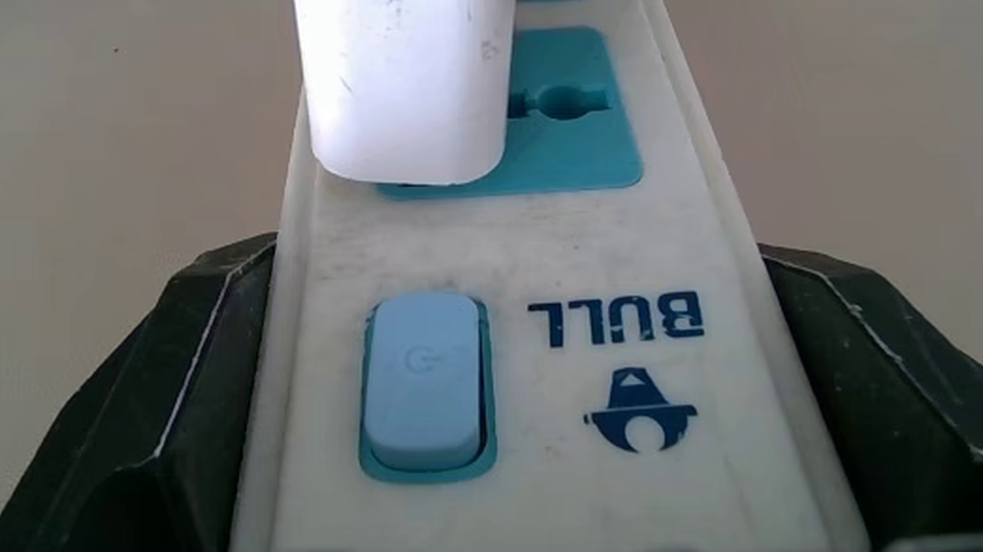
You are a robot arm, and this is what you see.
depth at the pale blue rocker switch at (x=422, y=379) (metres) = 0.074
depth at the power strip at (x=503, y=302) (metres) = 0.083
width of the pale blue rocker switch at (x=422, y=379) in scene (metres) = 0.012
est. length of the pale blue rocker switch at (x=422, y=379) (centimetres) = 1.8
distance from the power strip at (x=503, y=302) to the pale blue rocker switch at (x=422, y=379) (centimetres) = 1.4
